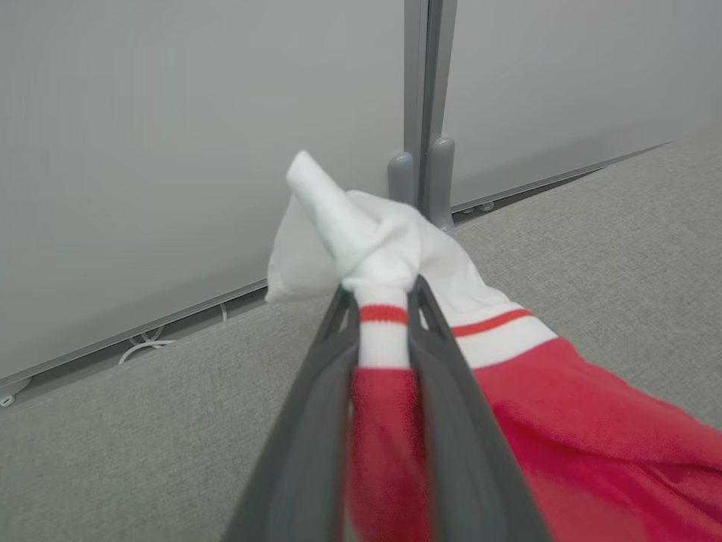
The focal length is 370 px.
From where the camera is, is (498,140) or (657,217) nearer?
(657,217)

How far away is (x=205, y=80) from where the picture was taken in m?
0.340

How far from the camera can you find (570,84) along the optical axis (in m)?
0.472

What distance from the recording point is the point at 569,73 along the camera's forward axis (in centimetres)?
45.8

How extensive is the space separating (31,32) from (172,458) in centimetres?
32.2

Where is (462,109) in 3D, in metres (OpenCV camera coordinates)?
(0.131, -0.207, 0.457)

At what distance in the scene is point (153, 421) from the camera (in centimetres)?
21.3

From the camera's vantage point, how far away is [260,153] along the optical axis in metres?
0.414

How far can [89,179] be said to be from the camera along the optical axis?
0.380 metres

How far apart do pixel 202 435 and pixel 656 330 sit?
259 millimetres

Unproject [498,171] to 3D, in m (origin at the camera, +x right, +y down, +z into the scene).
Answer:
(0.221, -0.160, 0.571)

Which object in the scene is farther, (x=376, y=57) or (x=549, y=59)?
(x=549, y=59)

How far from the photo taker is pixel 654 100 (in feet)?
1.778

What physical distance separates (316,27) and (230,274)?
1.137ft

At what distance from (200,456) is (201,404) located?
0.093 ft

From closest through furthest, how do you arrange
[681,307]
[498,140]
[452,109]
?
[681,307] → [452,109] → [498,140]

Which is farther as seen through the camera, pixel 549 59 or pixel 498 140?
pixel 498 140

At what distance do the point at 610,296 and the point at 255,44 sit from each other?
348 mm

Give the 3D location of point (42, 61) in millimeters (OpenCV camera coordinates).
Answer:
(-249, -164, 293)

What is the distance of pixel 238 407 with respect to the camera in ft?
0.689

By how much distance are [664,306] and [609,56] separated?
1.397 ft

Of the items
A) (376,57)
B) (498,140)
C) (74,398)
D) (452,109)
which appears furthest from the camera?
(498,140)

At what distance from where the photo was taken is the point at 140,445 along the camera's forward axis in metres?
0.205
